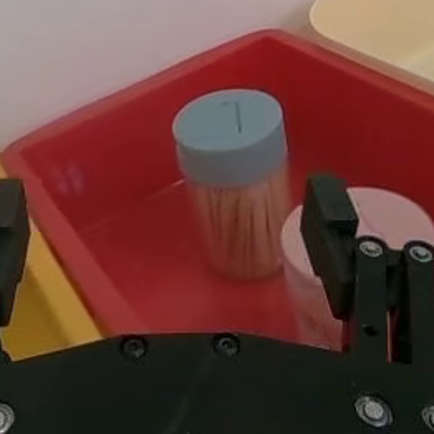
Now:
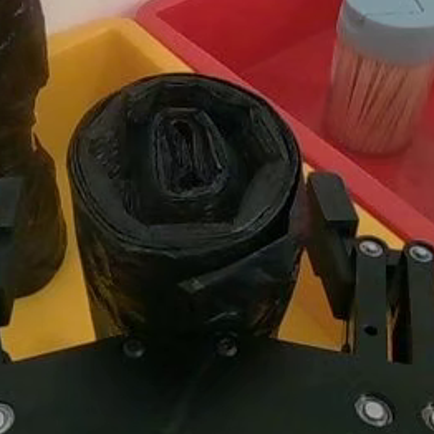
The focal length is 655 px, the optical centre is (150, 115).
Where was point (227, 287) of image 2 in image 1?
on the gripper
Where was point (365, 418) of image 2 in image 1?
on the gripper
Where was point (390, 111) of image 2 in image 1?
[239, 235]
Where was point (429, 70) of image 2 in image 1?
[265, 190]
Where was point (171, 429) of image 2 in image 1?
on the gripper
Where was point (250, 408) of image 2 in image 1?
on the gripper
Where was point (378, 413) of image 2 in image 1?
on the gripper
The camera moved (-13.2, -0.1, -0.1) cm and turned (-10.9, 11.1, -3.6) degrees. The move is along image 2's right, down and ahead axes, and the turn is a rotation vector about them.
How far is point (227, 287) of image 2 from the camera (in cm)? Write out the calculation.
Match in image 1: it moves with the camera, so can't triangulate
Estimated depth ≈ 12.1 cm
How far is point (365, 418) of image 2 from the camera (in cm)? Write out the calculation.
Match in image 1: it moves with the camera, so can't triangulate
Estimated depth ≈ 10.3 cm
